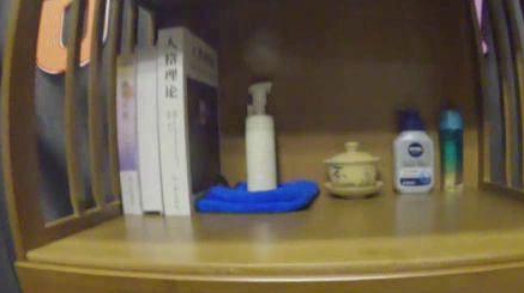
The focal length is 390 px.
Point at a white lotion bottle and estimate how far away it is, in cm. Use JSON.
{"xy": [257, 123], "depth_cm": 55.6}
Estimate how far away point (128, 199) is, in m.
0.470
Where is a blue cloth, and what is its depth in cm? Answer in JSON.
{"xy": [241, 201], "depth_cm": 47.2}
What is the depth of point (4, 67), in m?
0.254
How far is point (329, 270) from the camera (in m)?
0.264
